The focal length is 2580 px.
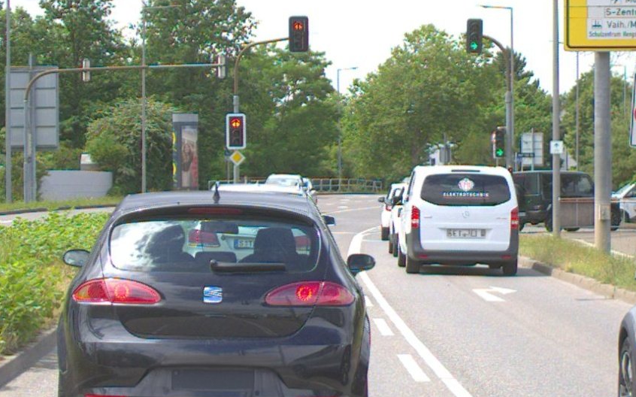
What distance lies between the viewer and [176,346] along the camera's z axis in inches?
524

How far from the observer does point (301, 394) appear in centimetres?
1332

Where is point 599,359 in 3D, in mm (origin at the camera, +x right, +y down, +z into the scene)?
(2400, 1363, 22028)

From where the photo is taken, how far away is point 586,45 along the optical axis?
1922 inches

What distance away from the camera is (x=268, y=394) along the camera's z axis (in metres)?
13.4

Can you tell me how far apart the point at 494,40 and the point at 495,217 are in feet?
100

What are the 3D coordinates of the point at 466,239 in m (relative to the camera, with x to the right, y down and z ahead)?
(2.46, 0.67, 42.72)

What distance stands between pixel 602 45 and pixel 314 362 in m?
36.5

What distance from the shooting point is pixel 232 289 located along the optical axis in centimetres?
1336

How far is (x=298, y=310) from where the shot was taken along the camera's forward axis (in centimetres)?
1348

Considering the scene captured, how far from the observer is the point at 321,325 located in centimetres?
1354

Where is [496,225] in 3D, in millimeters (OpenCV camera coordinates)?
(2949, 433, 42693)

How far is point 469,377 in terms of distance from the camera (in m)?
20.2

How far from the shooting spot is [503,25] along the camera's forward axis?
72.7 meters
